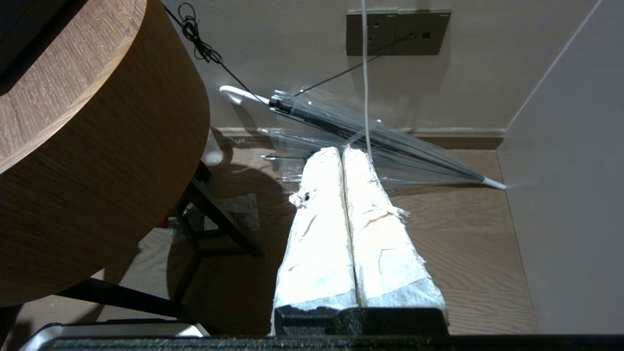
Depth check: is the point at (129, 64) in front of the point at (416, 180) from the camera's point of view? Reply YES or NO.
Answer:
YES.
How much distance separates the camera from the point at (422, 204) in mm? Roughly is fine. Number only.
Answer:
767
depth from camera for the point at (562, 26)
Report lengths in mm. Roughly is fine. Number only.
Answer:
520
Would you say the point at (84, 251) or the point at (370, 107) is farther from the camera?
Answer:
point at (370, 107)
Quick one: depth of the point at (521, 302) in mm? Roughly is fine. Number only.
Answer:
657
